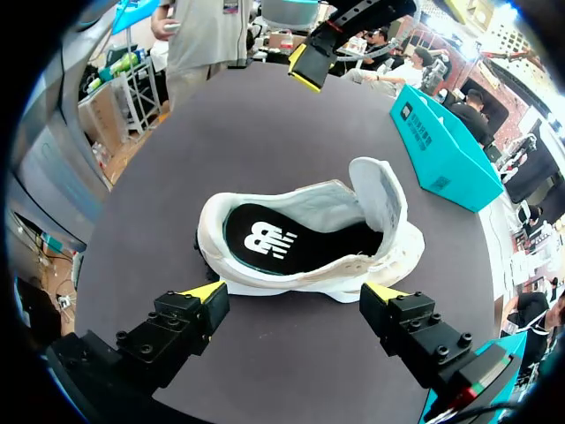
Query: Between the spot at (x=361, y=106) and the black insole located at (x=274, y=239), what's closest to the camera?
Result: Between the spot at (x=361, y=106) and the black insole located at (x=274, y=239), the one more in the foreground is the black insole located at (x=274, y=239).
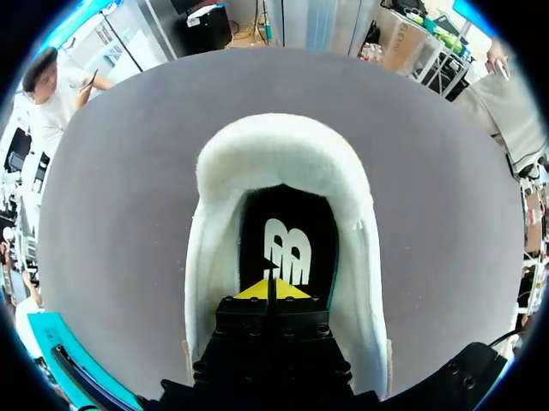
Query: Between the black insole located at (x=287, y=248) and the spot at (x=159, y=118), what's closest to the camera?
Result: Between the black insole located at (x=287, y=248) and the spot at (x=159, y=118), the one more in the foreground is the black insole located at (x=287, y=248).
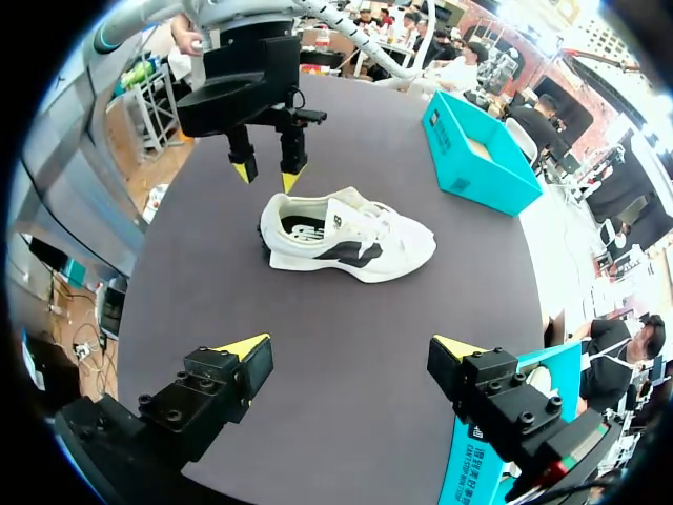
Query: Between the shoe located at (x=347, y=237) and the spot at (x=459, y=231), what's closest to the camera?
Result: Between the shoe located at (x=347, y=237) and the spot at (x=459, y=231), the one more in the foreground is the shoe located at (x=347, y=237).
